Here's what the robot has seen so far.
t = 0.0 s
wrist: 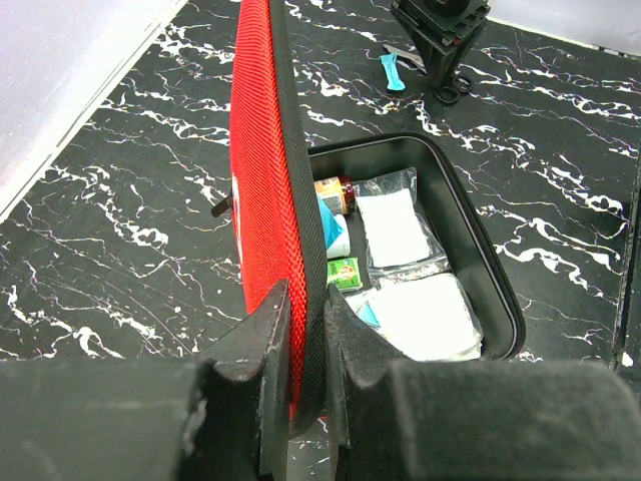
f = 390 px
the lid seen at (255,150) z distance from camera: 15 centimetres
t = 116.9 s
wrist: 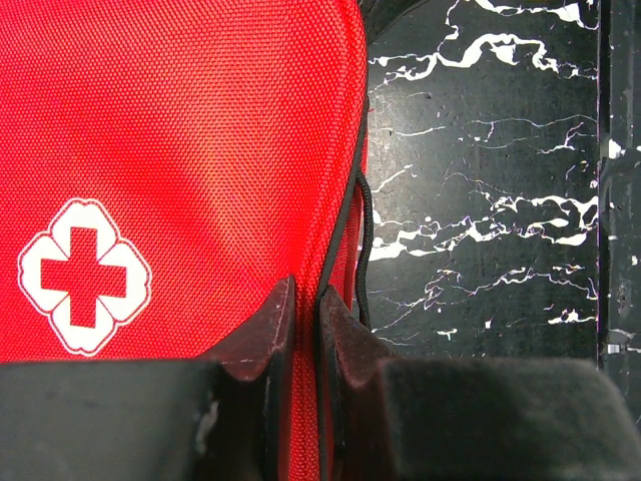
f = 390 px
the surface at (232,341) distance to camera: 9 centimetres
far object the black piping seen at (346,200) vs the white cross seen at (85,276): the white cross
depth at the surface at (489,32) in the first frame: 60 centimetres
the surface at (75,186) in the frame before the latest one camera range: 49 centimetres
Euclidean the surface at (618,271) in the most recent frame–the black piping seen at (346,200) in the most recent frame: 31 centimetres
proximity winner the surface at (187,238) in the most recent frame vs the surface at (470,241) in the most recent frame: the surface at (187,238) in the most recent frame
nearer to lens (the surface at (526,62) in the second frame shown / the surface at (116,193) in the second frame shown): the surface at (116,193) in the second frame shown
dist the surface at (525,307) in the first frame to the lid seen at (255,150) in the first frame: 39 centimetres
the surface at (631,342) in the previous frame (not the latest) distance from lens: 41 centimetres
